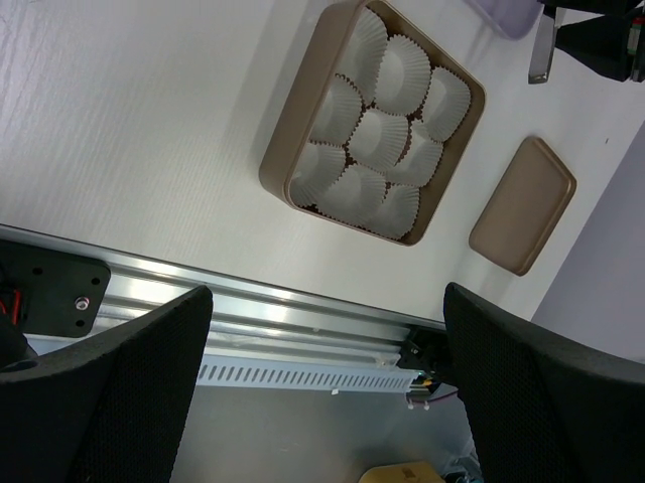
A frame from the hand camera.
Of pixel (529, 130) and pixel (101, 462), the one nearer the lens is pixel (101, 462).
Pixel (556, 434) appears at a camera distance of 7.2 centimetres.
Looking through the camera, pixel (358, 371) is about 55.2 centimetres away.
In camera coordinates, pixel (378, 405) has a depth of 60.8 centimetres.
